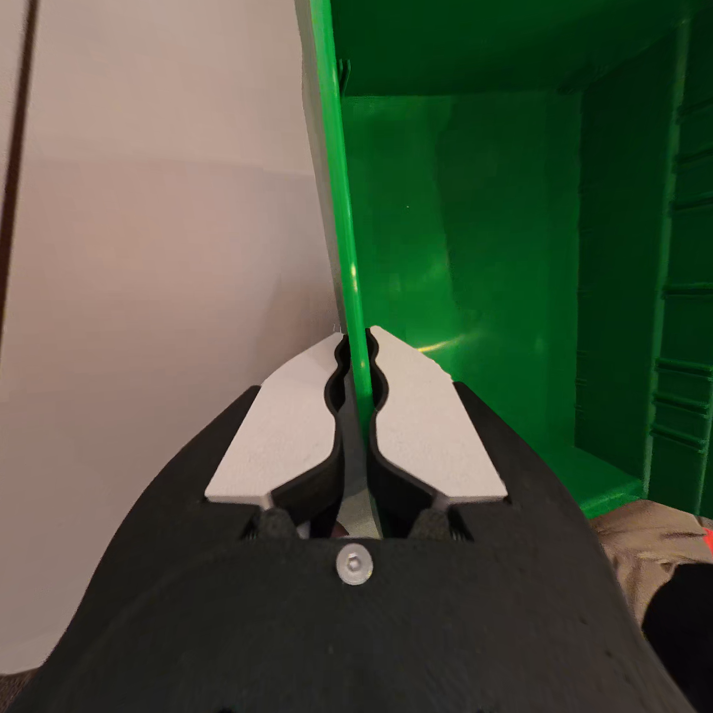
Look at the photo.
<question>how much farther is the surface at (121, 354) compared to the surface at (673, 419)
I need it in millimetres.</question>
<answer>29</answer>
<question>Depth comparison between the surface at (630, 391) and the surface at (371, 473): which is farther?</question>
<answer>surface at (630, 391)</answer>
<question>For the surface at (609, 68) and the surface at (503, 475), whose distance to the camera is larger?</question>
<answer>surface at (609, 68)</answer>
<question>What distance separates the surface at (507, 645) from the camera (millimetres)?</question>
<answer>41</answer>
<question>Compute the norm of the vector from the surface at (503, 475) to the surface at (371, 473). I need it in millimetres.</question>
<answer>30</answer>
